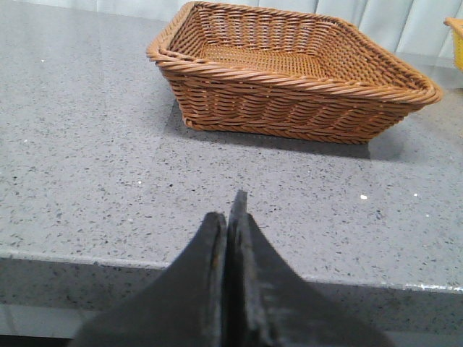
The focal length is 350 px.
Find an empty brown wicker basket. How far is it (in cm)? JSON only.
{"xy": [289, 97], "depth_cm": 27.4}
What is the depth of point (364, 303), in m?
0.193
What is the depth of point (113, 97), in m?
0.356
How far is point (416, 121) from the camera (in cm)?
40.3
